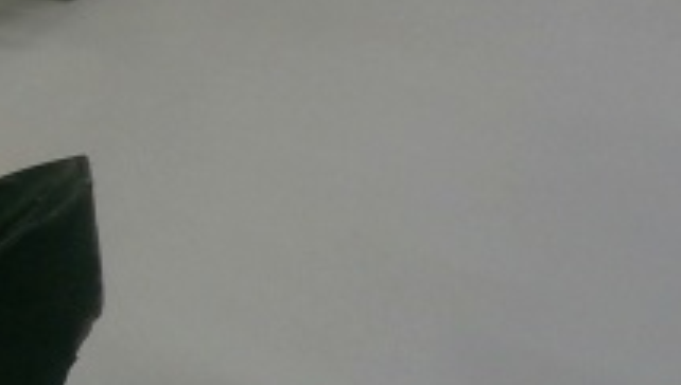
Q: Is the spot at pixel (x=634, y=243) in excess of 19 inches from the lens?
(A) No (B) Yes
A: A
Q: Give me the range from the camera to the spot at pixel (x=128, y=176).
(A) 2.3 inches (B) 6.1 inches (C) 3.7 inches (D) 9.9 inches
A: D
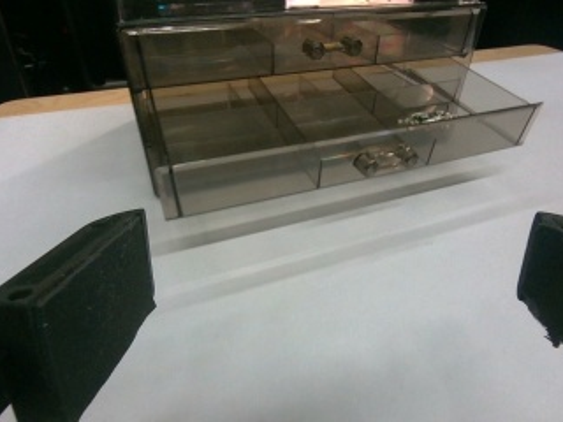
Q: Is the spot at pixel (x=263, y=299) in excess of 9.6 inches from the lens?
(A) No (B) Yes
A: A
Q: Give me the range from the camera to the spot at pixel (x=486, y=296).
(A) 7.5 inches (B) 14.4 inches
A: A
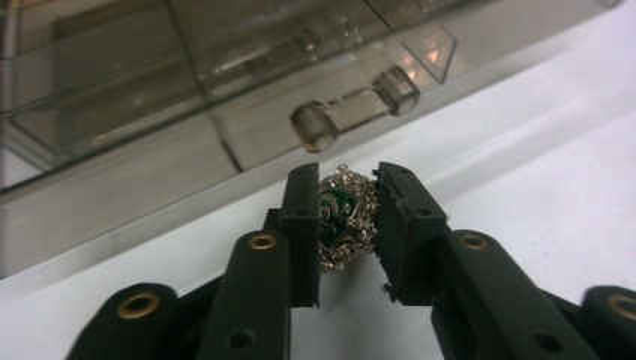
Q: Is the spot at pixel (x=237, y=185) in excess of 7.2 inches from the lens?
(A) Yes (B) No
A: B
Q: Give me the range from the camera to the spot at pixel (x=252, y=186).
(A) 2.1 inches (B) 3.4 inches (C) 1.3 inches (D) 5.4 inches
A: D
